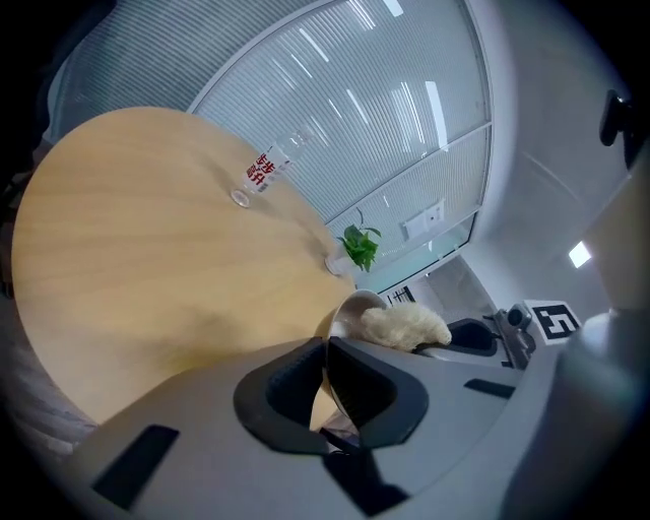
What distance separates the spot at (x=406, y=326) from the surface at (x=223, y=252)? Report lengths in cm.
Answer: 26.9
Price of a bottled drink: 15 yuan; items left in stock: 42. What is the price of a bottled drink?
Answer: A bottled drink costs 15 yuan.
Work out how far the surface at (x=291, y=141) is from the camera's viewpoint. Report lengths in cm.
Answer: 25.6
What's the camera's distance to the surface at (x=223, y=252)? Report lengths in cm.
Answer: 22.7
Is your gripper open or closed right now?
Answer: My gripper is partly open, with a gap between its black fingers.
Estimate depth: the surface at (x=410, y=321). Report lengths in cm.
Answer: 10.2
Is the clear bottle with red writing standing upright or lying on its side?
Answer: Standing upright
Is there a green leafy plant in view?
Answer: Yes, there is
